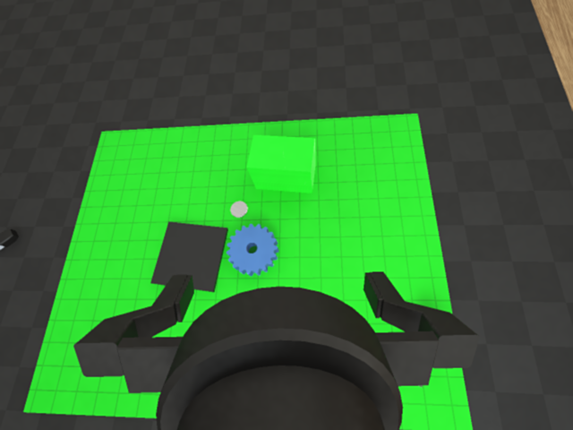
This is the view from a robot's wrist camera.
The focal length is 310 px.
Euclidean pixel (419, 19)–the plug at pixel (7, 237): 24.3 inches
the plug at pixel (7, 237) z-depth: 14.6 inches
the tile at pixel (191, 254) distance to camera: 13.5 inches
